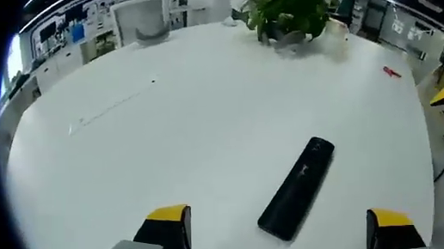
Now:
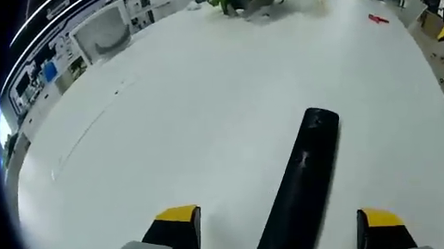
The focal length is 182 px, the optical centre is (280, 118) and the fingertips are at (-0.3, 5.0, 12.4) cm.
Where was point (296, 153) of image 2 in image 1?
[298, 164]
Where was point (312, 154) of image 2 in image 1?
[309, 168]
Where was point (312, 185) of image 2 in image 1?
[305, 187]
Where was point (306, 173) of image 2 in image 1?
[302, 180]
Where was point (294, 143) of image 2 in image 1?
[298, 158]
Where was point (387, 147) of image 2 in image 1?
[368, 177]
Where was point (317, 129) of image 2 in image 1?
[317, 152]
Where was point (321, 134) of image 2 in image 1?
[318, 156]
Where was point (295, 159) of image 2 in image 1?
[297, 168]
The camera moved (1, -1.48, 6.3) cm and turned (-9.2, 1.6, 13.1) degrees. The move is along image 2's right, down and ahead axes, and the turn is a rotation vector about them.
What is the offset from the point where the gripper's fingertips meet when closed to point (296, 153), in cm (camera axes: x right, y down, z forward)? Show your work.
In image 1: (298, 164)
Lens distortion: small
Corrected for the turn = (298, 164) rotated by (9.2, -1.6, -13.1) degrees = (299, 130)
Disparity in y = 130 - 153 = -23 px
Pixels from centre = 130 - 118 = 12 px
Depth = (focal length × move down - pixels from centre × move ahead) / disparity = (182 × (-1.48) - 12 × 6.3) / (-23) = (-269.36 - 75.6) / (-23) = -344.96 / (-23) = 15.0 cm
Right of the camera = (x - centre x) × depth / focal length = (296 - 280) × 15.0 / 182 = 1.3 cm
Down from the camera = (y - centre y) × depth / focal length = (153 - 118) × 15.0 / 182 = 2.9 cm
Offset = (right, down, depth) - fingertips = (1.3, 2.9, 15.0) - (-0.3, 5.0, 12.4) = (1.6, -2.1, 2.6) cm
Between the fingers? no
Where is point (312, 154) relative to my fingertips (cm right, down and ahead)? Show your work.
In image 1: (309, 168)
Lens distortion: small
Corrected for the turn = (309, 168) rotated by (9.2, -1.6, -13.1) degrees = (310, 131)
Disparity in y = 131 - 154 = -23 px
Pixels from centre = 131 - 118 = 13 px
Depth = (focal length × move down - pixels from centre × move ahead) / disparity = (182 × (-1.48) - 13 × 6.3) / (-23) = (-269.36 - 81.9) / (-23) = -351.26 / (-23) = 15.3 cm
Right of the camera ≈ 2.8 cm
Down from the camera ≈ 3.2 cm
Offset = (right, down, depth) - fingertips = (2.8, 3.2, 15.3) - (-0.3, 5.0, 12.4) = (3.1, -1.8, 2.9) cm
Between the fingers? no
